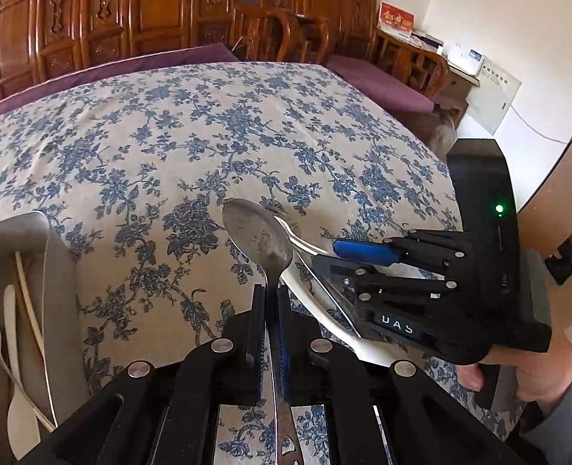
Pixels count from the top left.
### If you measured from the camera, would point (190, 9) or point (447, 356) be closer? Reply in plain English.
Point (447, 356) sits closer.

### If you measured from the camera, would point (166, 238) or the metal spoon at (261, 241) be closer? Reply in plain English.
The metal spoon at (261, 241) sits closer.

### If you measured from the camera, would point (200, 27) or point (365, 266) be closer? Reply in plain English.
Point (365, 266) sits closer.

